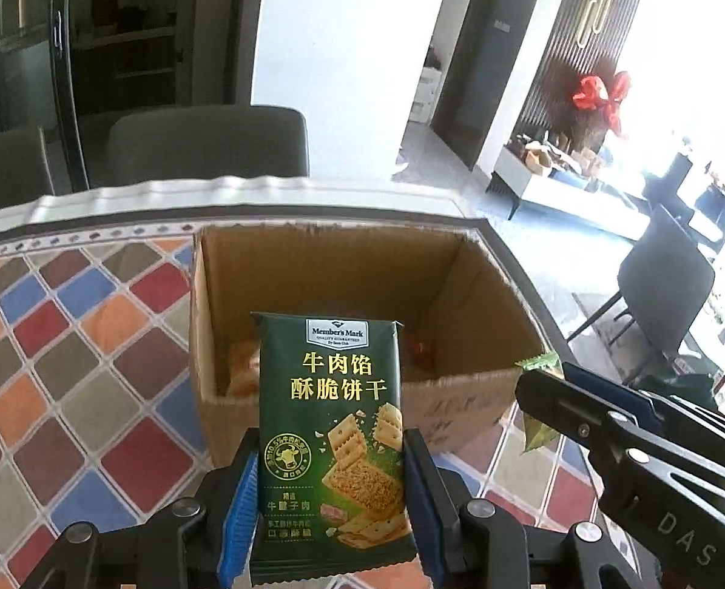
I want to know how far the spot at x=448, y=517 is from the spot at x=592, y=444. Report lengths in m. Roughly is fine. 0.07 metres
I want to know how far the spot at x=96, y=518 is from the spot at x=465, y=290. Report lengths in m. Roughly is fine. 0.38 metres
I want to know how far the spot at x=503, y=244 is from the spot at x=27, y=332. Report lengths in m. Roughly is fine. 0.72 metres
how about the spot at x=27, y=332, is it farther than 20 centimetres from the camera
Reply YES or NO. YES
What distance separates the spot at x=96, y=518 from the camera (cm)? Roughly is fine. 21 centimetres
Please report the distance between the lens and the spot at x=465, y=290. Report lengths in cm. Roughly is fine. 33 centimetres
